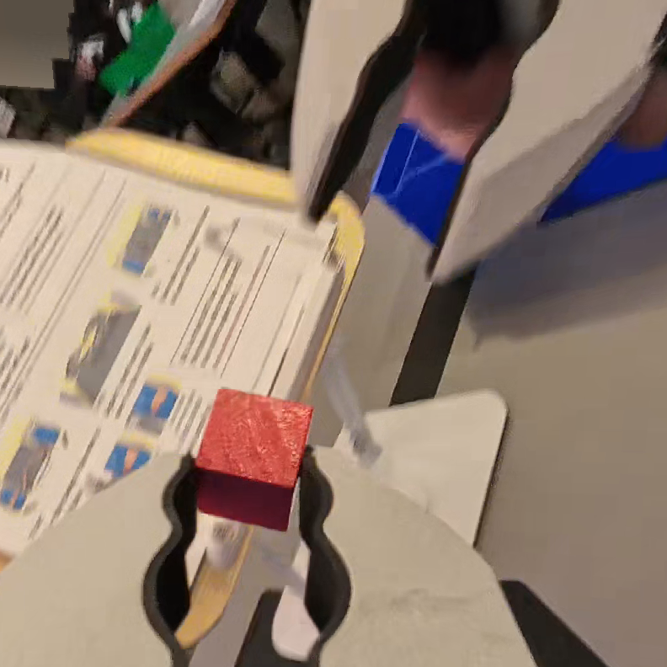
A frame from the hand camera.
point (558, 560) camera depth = 41.7 centimeters
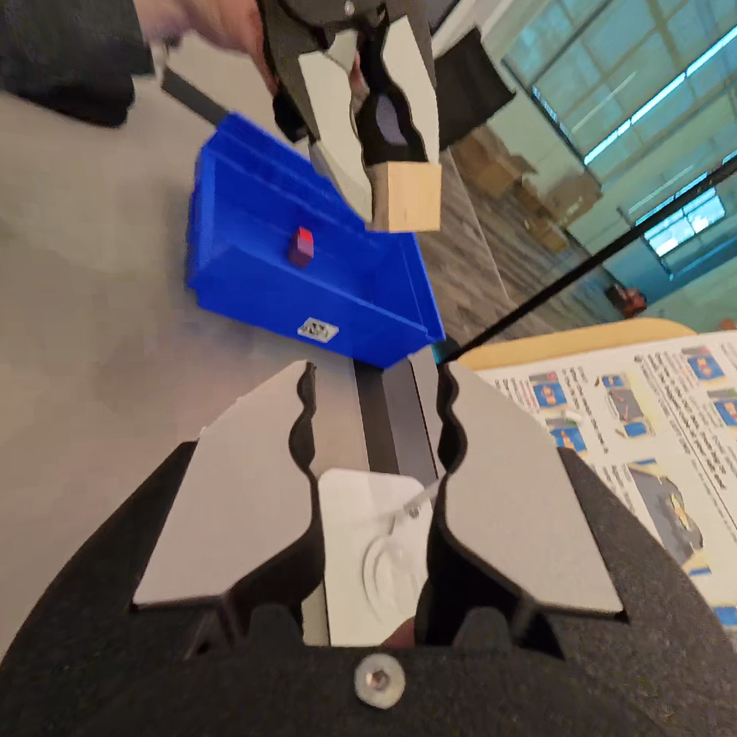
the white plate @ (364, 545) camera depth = 40.2 centimeters
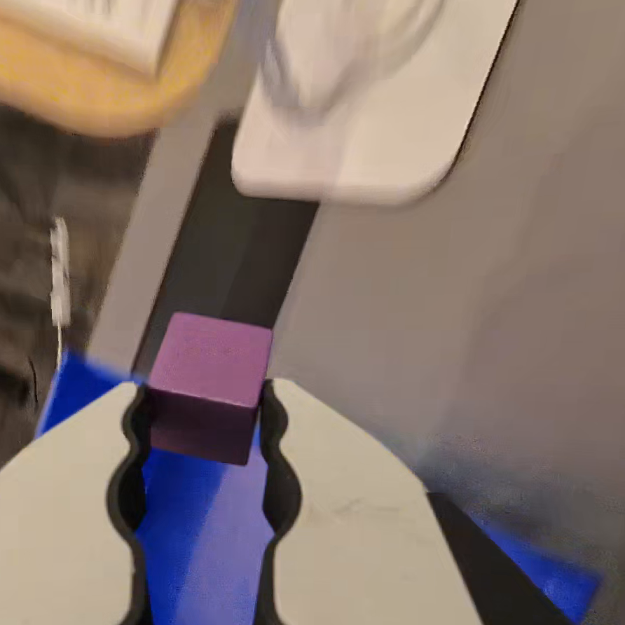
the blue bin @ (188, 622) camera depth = 34.7 centimeters
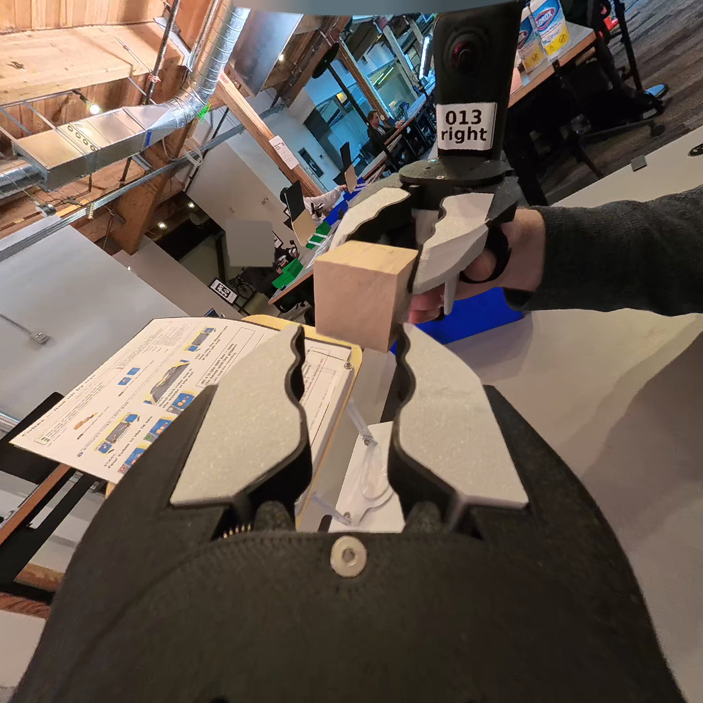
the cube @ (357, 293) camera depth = 12.6 centimeters
